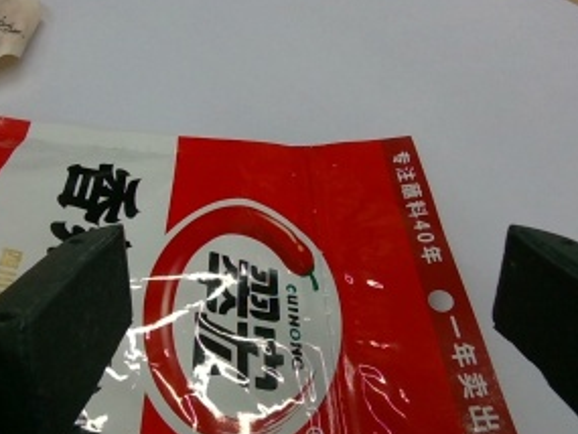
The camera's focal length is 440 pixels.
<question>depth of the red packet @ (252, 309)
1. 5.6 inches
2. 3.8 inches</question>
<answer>1.</answer>
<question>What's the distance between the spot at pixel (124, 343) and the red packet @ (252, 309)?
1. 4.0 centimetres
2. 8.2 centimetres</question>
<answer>1.</answer>
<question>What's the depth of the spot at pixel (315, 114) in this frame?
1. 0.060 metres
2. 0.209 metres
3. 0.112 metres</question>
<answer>2.</answer>
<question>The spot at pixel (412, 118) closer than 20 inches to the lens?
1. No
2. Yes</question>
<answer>2.</answer>
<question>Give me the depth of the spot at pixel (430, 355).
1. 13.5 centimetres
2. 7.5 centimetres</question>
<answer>1.</answer>
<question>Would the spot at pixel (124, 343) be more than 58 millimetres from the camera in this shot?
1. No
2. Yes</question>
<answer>2.</answer>
